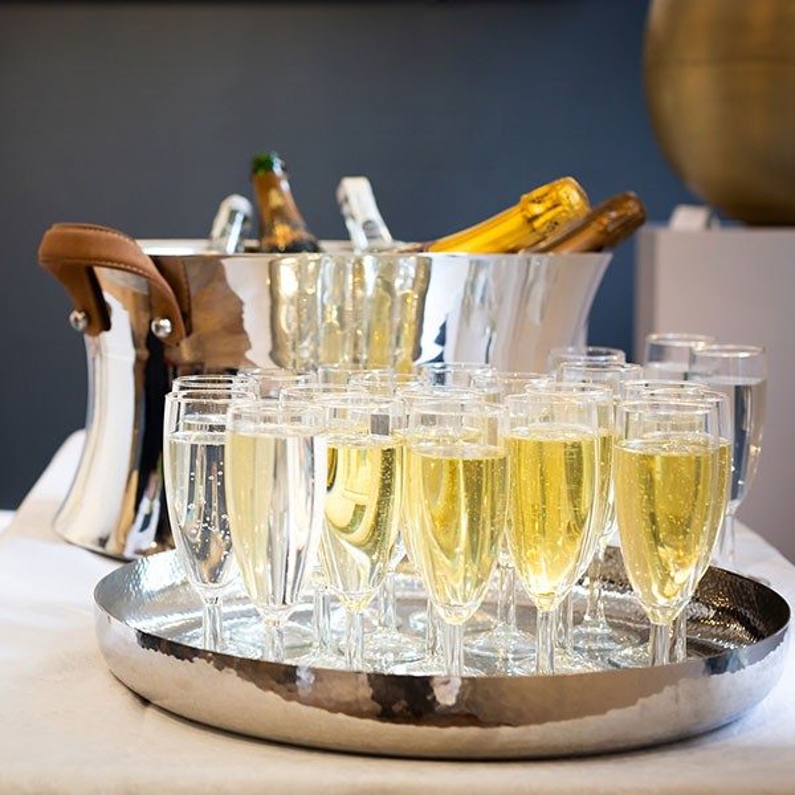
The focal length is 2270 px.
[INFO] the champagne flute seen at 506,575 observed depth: 143.5 cm
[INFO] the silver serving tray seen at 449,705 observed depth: 119.9 cm
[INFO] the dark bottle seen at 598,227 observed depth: 171.0 cm
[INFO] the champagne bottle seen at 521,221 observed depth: 169.6 cm
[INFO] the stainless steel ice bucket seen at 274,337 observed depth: 159.1 cm
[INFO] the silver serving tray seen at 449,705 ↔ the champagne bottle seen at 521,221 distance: 58.1 cm
